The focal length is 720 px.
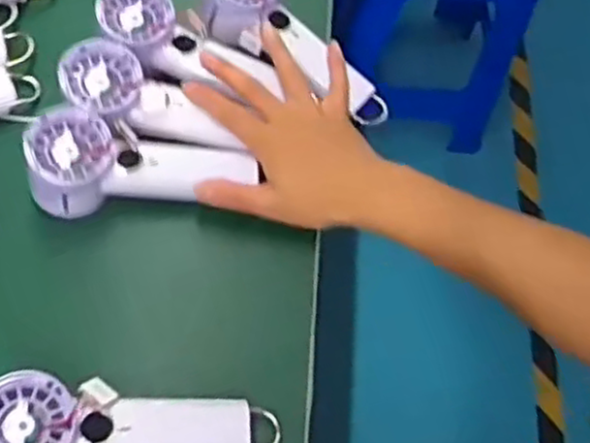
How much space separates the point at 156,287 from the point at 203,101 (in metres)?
0.153

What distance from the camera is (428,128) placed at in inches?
55.03

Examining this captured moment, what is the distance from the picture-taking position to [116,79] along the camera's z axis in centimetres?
56.0

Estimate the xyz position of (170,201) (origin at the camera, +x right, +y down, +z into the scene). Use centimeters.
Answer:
(-10.0, -1.6, 57.2)

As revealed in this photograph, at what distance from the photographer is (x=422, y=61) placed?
4.611ft

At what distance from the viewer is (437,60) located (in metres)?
1.400

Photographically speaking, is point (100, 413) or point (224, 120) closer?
point (100, 413)

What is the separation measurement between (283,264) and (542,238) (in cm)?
19.5

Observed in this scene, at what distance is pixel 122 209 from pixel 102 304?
76 mm

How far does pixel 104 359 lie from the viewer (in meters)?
0.556

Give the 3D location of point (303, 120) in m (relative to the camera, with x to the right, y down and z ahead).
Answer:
(0.007, -0.081, 0.575)

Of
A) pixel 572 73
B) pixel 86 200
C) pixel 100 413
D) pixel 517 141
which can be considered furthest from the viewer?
pixel 572 73

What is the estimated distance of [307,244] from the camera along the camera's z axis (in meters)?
0.578

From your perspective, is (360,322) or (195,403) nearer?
(195,403)

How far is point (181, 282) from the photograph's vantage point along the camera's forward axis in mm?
579

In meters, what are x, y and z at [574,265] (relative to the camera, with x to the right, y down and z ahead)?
(0.185, 0.029, 0.495)

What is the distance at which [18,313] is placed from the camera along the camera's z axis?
534 millimetres

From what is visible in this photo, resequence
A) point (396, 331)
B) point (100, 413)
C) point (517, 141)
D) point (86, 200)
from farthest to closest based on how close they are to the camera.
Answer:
point (517, 141) > point (396, 331) > point (86, 200) > point (100, 413)

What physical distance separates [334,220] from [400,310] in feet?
2.232

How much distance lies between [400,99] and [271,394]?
3.053ft

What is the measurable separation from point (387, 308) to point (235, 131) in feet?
2.267

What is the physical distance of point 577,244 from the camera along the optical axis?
49.5 cm
